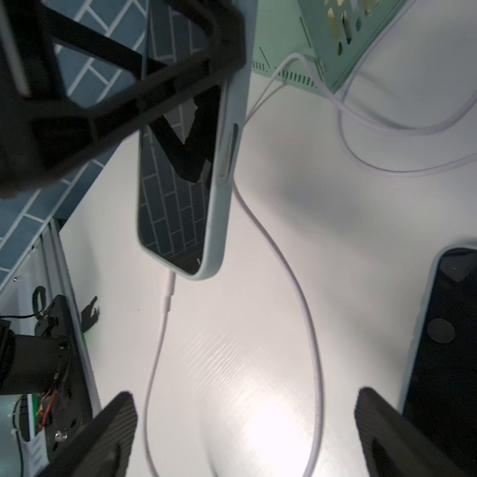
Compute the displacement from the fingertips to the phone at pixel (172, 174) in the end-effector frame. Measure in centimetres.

3.5 cm left, 5.6 cm up, 7.8 cm forward

